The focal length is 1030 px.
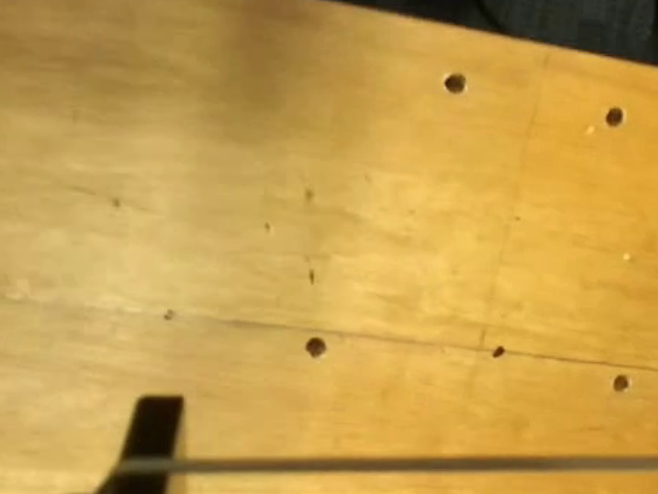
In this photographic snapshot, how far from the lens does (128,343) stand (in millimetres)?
439

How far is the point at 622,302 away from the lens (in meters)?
0.503

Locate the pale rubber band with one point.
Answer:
(459, 466)

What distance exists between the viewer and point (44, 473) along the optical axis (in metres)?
0.440

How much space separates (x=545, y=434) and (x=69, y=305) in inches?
9.41

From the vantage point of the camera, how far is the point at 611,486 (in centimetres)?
52.5

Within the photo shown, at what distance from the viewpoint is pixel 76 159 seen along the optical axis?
0.417 metres

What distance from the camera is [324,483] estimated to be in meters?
0.480

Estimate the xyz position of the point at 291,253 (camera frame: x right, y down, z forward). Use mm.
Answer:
(-17, 3, 451)

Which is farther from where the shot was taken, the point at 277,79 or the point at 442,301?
the point at 442,301

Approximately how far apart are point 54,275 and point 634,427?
29.5cm

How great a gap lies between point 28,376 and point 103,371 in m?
0.031

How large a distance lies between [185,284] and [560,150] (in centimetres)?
18.0

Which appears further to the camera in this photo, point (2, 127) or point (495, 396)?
point (495, 396)

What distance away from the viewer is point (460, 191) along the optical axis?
467 millimetres

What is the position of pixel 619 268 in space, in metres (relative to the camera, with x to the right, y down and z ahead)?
(0.137, 0.011, 0.499)

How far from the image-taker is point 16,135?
0.408 metres

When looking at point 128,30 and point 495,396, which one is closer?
point 128,30
